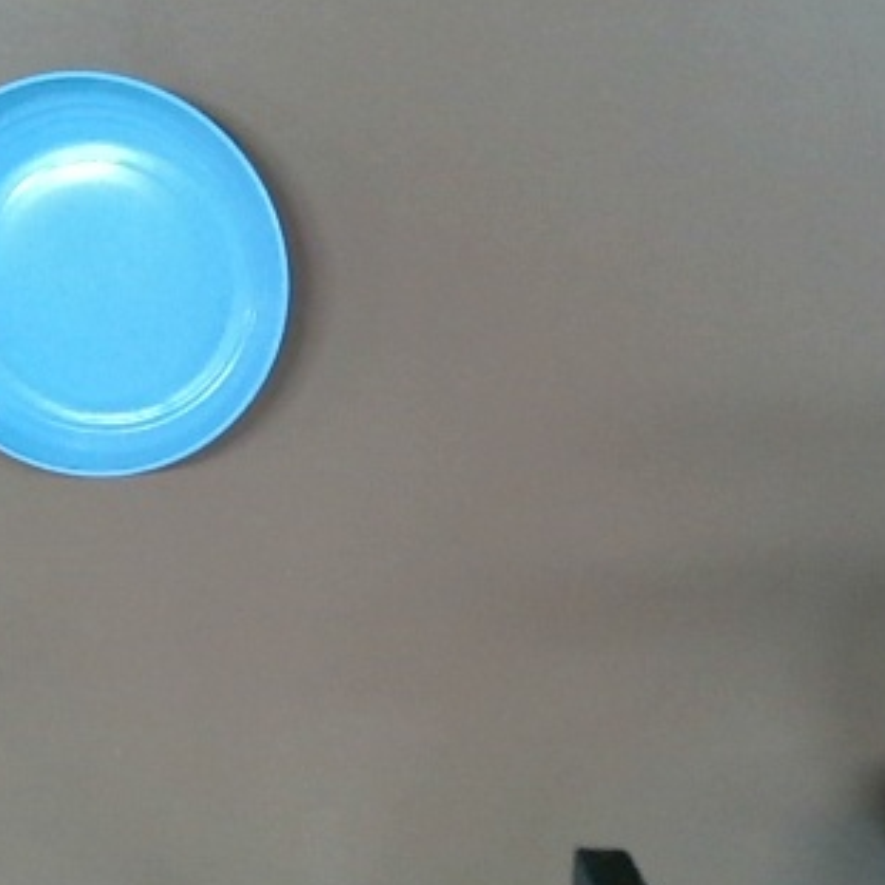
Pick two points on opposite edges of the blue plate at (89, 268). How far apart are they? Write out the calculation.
True size ≈ 20.1 cm
Opposite edges: (91, 72), (91, 476)
Size in pixels = 476 − 72 = 404 px
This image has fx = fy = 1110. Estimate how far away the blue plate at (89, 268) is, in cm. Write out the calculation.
Distance from the camera = focal length × true size / size in pixels = 1110 × 20.1 / 404 = 55.2 cm
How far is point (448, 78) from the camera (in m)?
0.539
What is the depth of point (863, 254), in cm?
55.7
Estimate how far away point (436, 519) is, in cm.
60.0
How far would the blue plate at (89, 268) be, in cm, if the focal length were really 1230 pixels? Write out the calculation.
Distance from the camera = focal length × true size / size in pixels = 1230 × 20.1 / 404 = 61.2 cm
